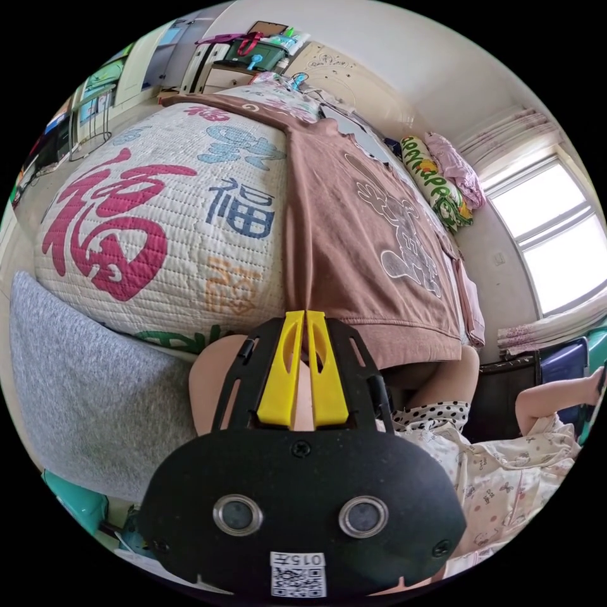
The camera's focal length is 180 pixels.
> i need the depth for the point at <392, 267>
Roughly 327 mm.
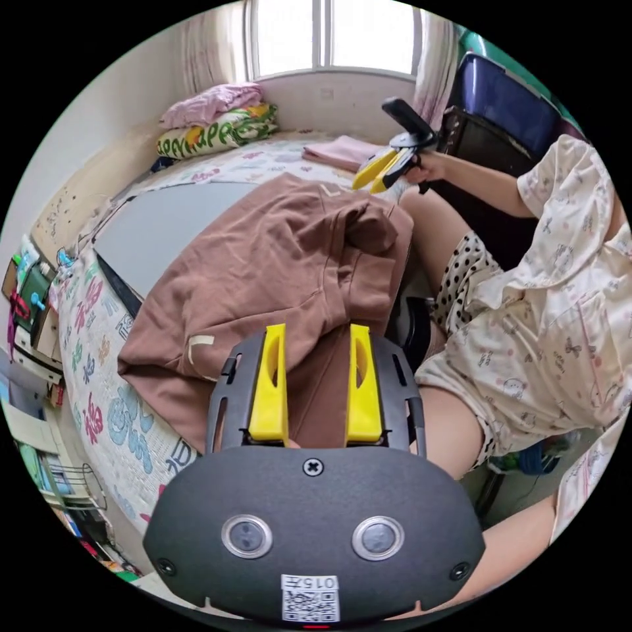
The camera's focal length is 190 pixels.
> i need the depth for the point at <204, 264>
Roughly 360 mm.
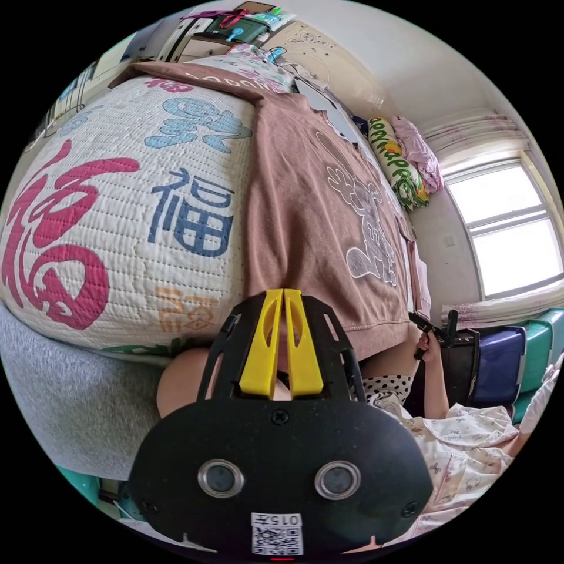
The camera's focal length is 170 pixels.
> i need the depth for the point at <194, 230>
Roughly 142 mm.
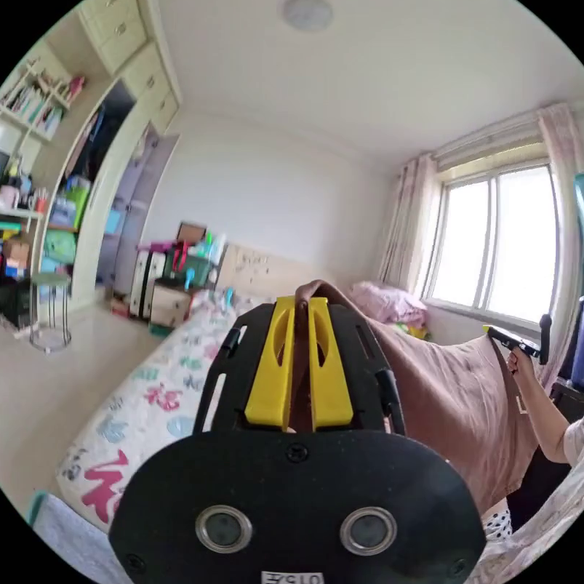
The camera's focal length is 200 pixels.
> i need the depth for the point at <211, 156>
Roughly 2440 mm.
